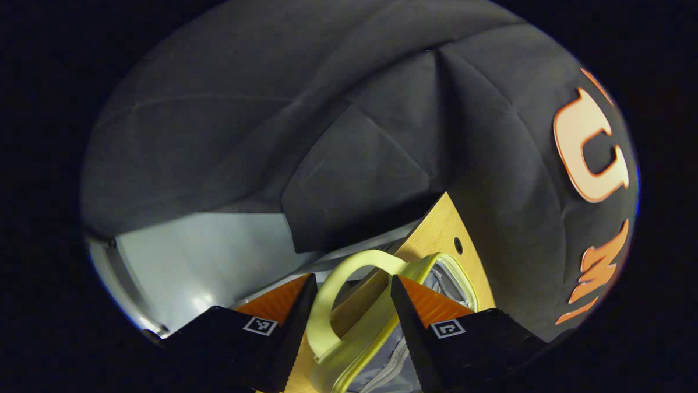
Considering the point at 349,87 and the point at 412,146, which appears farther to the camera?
the point at 412,146

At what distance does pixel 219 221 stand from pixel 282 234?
337 millimetres

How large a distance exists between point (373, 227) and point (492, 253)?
0.50 metres

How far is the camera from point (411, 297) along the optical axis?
97mm

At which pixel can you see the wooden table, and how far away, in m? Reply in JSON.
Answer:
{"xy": [436, 228], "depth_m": 0.419}

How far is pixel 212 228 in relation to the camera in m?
0.69

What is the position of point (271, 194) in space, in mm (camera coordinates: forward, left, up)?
(760, 335, 10)

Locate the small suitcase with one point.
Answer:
[387, 357]

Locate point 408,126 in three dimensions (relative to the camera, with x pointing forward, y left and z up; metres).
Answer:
(0.511, -0.179, 0.241)

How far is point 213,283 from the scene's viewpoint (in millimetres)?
569

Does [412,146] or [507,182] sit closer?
[507,182]

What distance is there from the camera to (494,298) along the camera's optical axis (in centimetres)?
49.4

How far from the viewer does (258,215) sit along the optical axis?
34.09 inches

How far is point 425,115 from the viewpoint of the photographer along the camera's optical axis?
1.547 ft

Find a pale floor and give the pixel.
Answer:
(201, 258)

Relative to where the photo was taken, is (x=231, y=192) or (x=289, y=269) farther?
(x=289, y=269)

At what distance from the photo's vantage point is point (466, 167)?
1.579ft

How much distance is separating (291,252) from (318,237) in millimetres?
179

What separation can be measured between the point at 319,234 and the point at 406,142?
609mm

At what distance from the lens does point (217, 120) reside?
0.28 m
